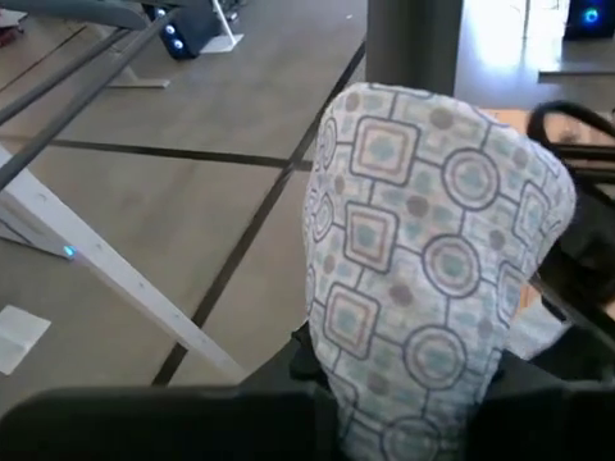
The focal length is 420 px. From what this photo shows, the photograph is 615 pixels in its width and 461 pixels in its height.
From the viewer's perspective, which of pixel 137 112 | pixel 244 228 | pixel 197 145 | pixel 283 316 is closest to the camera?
pixel 283 316

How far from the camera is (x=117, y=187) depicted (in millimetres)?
2526

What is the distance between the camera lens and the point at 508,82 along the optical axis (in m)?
2.10

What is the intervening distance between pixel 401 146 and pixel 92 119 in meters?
3.63

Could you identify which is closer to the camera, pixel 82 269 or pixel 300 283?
pixel 300 283

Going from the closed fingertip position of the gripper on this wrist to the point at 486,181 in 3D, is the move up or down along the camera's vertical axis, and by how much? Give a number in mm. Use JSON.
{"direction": "up", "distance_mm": 28}

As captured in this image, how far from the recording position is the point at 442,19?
0.08 m

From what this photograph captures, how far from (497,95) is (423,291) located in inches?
91.25

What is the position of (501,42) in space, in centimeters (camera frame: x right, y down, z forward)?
(113.3, -109.4, 233.3)

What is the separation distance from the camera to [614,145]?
656 millimetres

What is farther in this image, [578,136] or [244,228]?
[244,228]

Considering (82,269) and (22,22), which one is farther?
(22,22)

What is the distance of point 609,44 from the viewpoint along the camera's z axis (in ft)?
6.71

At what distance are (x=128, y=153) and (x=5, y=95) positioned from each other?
5.614 feet

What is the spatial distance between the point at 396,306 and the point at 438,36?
0.183 ft

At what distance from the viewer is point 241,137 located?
8.106 feet

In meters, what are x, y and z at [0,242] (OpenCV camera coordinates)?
(-1.776, 0.072, 2.531)

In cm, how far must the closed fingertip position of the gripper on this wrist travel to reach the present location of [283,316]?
152.9

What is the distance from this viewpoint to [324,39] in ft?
9.83

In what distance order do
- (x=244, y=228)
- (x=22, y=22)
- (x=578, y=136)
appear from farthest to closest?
(x=22, y=22)
(x=244, y=228)
(x=578, y=136)

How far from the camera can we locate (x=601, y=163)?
2.108ft

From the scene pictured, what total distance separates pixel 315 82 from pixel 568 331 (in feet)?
8.52

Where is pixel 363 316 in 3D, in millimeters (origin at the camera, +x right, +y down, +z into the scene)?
(9, 14, 67)

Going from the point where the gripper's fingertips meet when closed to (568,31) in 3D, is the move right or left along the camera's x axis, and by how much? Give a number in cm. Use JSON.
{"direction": "right", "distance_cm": 138.8}

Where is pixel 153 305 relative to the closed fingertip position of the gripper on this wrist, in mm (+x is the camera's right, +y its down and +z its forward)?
(-206, 72, 413)

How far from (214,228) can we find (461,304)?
79.77 inches

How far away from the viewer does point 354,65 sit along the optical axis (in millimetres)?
2640
